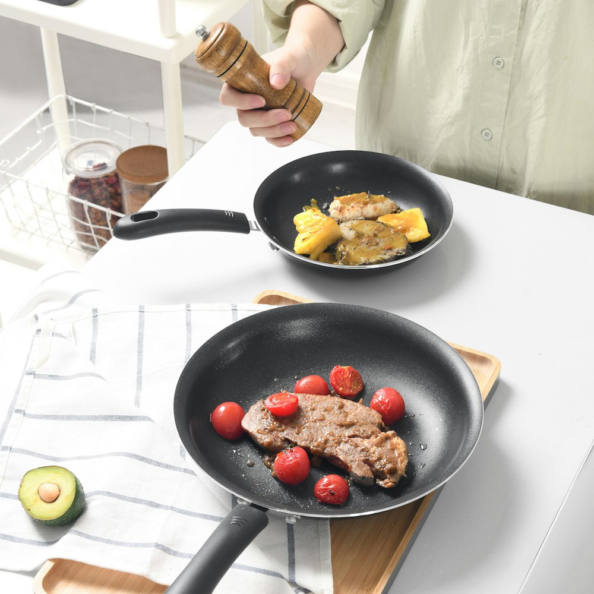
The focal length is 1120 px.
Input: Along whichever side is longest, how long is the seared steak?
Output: About 0.146 m
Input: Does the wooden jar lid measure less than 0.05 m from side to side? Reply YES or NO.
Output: NO
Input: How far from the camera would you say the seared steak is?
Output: About 0.980 m
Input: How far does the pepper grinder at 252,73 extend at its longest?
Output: About 0.146 m
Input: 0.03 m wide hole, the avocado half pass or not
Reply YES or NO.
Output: NO
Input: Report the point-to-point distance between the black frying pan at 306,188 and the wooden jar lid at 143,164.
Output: About 0.579 m
